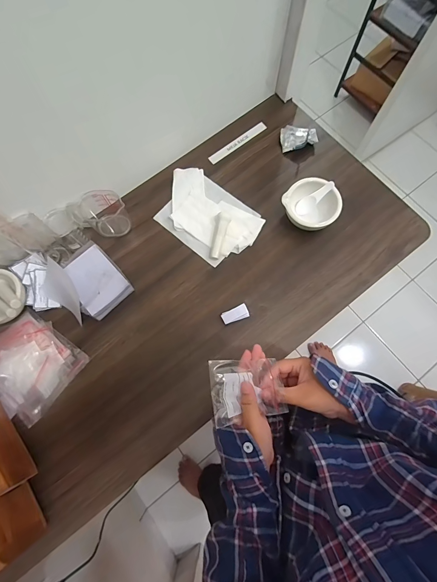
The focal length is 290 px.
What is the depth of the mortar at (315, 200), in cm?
55.2
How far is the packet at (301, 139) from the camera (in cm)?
61.0
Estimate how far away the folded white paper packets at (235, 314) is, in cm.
52.6
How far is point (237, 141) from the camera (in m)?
0.631
